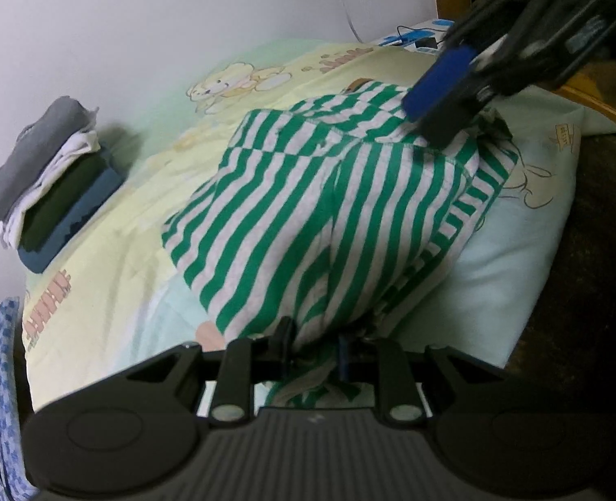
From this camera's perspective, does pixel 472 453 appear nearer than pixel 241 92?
Yes

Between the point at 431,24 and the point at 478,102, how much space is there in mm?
1212

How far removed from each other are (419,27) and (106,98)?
1.075 metres

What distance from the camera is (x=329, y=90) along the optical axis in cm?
38.9

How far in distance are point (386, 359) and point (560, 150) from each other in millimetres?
297

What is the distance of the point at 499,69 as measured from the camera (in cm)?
8.4

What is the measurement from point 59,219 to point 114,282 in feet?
0.634

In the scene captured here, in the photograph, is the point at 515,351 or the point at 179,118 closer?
the point at 515,351

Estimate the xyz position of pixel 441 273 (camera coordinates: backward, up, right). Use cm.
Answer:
(-17.6, -1.4, 8.3)

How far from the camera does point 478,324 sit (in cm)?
16.2

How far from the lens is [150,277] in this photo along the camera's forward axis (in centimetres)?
27.1

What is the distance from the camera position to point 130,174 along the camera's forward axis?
0.424 metres

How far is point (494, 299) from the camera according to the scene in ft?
0.549

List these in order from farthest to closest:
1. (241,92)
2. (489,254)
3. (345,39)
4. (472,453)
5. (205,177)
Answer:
(345,39) → (241,92) → (205,177) → (489,254) → (472,453)

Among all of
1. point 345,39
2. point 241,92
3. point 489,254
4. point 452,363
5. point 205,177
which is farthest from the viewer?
point 345,39

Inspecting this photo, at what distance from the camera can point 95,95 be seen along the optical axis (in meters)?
0.455

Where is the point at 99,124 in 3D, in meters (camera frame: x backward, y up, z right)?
(-0.496, 0.269, -0.452)

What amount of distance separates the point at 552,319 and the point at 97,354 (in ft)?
1.264

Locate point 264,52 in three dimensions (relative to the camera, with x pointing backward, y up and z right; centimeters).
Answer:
(-59.5, 46.2, -10.4)

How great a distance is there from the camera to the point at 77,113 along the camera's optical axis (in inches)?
11.80

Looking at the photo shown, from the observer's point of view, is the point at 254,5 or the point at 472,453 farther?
the point at 254,5

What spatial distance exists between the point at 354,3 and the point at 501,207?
3.030ft

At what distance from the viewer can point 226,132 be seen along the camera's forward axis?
39.2cm
